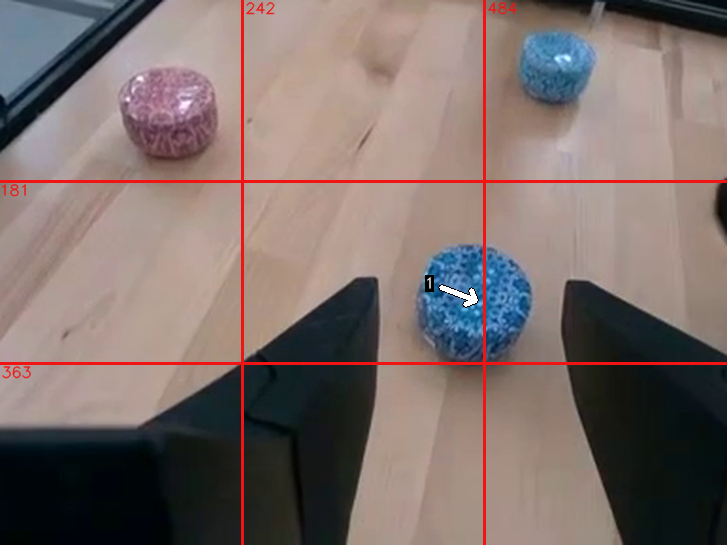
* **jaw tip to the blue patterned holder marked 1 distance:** 22 cm
